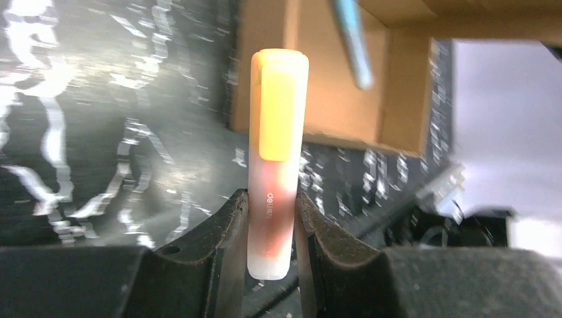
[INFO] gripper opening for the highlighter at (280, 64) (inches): 0.9
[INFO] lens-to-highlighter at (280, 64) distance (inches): 4.3
